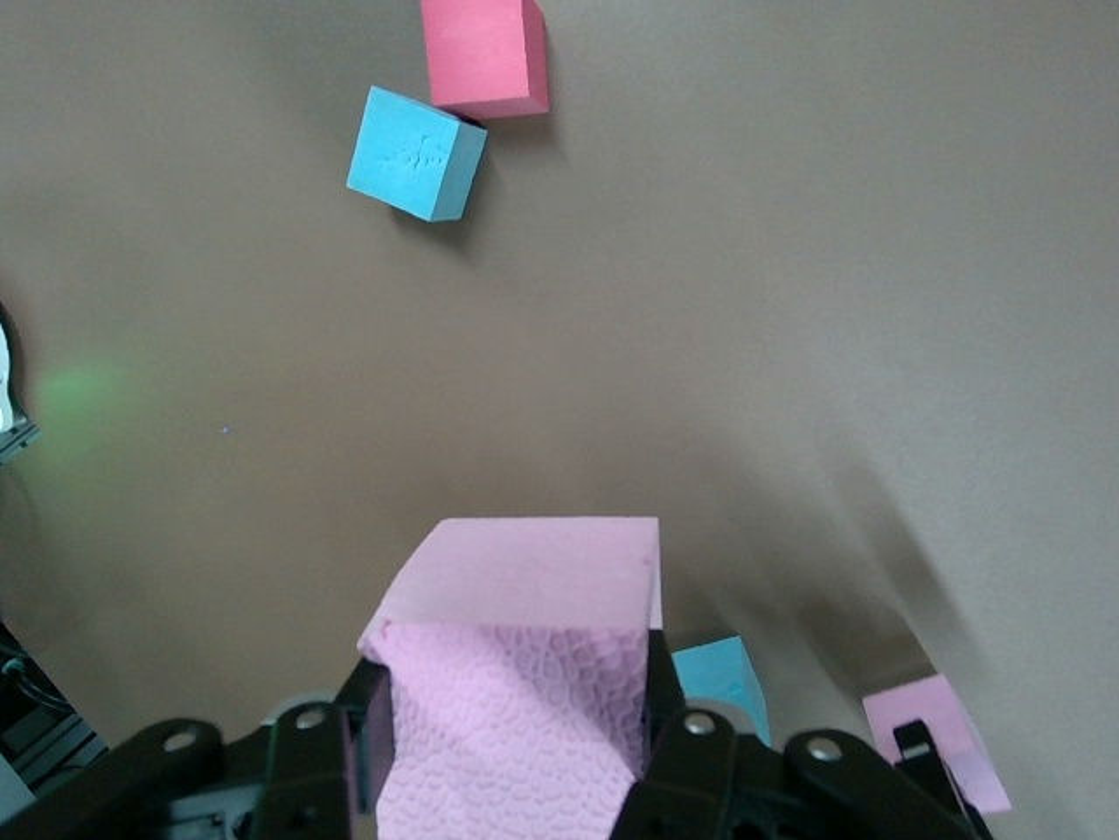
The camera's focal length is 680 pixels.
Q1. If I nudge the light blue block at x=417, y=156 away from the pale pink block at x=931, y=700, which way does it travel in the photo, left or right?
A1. left

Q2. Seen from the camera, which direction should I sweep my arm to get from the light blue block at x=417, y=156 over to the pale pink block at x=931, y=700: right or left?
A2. right

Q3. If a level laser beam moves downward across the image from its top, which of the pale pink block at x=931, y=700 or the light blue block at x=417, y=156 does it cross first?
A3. the light blue block

